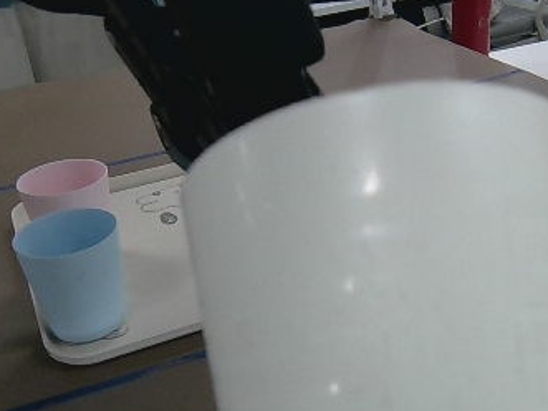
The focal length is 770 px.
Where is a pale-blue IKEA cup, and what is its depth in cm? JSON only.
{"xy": [75, 285], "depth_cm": 56.2}
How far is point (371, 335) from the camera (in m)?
0.123
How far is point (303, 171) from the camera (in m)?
0.127
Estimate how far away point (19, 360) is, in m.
0.578
